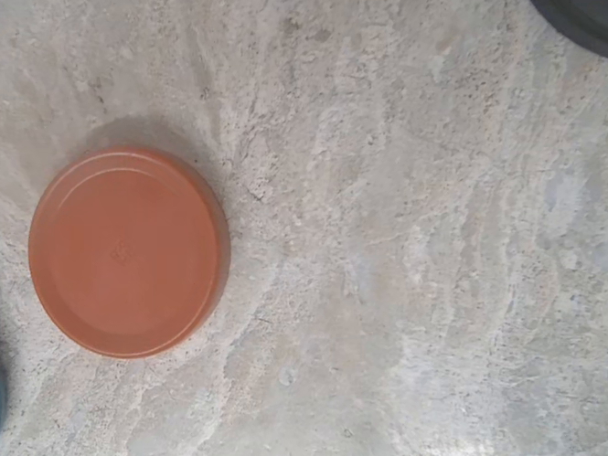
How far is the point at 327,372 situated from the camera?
26.3 centimetres

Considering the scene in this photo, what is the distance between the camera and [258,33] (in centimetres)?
25.8

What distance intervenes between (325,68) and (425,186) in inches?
2.37

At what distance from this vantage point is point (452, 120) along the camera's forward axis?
0.854 ft

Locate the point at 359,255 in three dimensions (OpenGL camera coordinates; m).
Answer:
(0.020, -0.011, -0.262)

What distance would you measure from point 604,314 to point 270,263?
0.130 m

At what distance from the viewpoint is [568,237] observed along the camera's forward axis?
0.263 m

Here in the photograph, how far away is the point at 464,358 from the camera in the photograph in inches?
10.39

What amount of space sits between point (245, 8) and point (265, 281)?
10.6 centimetres

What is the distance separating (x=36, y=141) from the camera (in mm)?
257

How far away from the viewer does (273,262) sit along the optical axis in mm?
262

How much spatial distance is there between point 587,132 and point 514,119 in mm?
27

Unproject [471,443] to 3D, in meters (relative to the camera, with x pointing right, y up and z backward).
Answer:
(0.065, -0.083, -0.265)

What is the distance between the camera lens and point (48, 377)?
0.857 ft

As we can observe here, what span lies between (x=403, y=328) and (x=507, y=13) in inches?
4.78

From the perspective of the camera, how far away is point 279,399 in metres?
0.264

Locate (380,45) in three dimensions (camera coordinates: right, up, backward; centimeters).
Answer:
(2.8, 6.7, -25.9)

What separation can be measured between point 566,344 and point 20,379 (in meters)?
0.231
